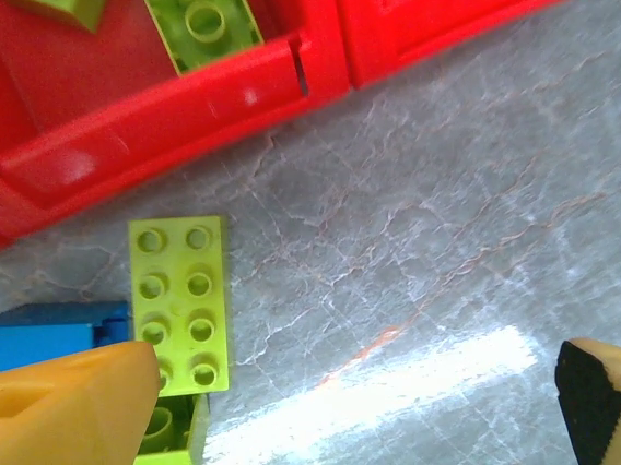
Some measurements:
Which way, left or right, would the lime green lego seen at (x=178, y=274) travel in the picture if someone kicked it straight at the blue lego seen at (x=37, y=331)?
left
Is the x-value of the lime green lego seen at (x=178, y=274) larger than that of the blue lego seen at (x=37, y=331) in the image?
yes
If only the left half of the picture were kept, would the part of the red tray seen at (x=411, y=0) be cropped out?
yes
